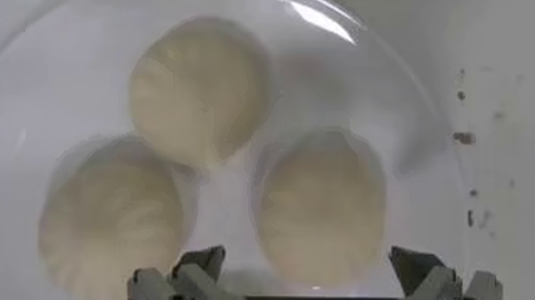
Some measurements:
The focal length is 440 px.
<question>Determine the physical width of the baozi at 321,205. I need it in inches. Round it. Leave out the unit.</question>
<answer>3</answer>
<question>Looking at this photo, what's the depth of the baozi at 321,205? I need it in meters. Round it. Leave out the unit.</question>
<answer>0.26</answer>
